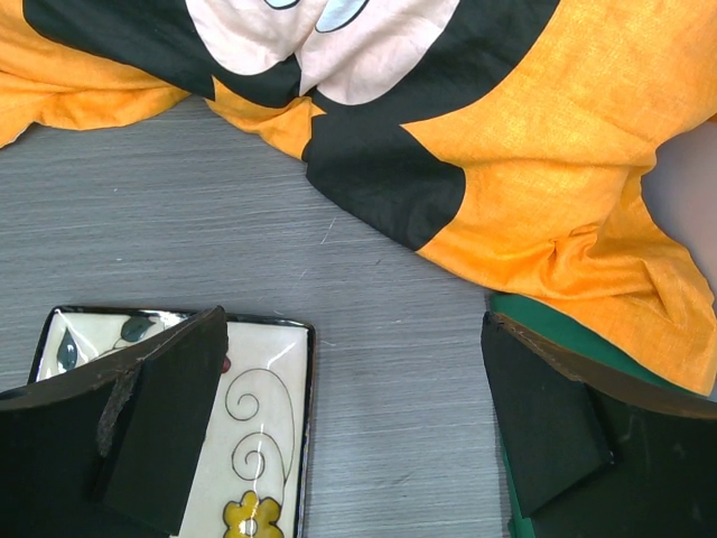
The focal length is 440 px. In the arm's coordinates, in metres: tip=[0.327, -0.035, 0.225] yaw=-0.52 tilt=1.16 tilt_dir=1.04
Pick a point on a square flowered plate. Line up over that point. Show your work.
Square flowered plate: pixel (250, 476)
Spot straight below the gripper: (354, 364)
Offset right in the picture ≈ -0.076 m
Offset up in the picture ≈ -0.081 m
Picture right, in the arm's axes = (cos(yaw), sin(yaw)) = (cos(-0.52), sin(-0.52)) = (0.868, -0.497)
Picture up, in the arm's axes = (-sin(yaw), cos(yaw)) = (0.497, 0.868)
Move = offset right * picture right + offset up * picture up = -0.076 * (0.868, -0.497) + (-0.081) * (0.497, 0.868) = (-0.106, -0.033) m
Target = tip + move = (0.327, -0.035) + (-0.106, -0.033) = (0.221, -0.068) m
Length of the move = sqrt((-0.106)^2 + (-0.033)^2) = 0.111 m
Lined up before moving (within 0.02 m)? 0.111 >= 0.02, so no
